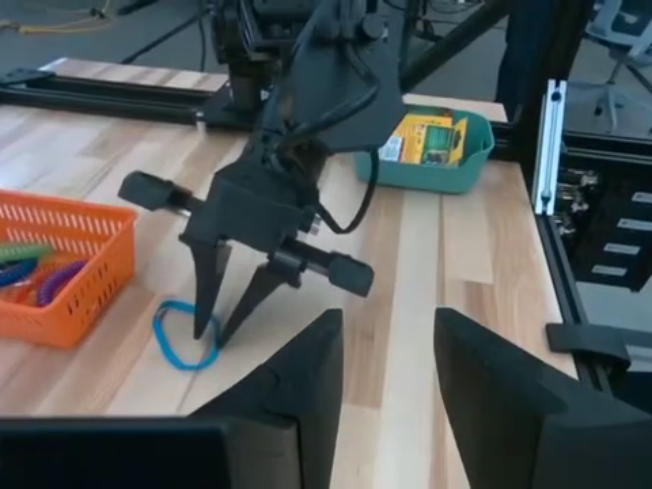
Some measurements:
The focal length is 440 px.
**Give me the range from the camera to point [118, 29]. I need it in inches.**
Approximately 139.7in

**Find the distance between the yellow box at [425, 136] and the camera. I need it in inches.**
Approximately 19.7in

**Next: the orange tray at [79, 292] or point [567, 156], which is closer to the camera?**
The orange tray at [79, 292]

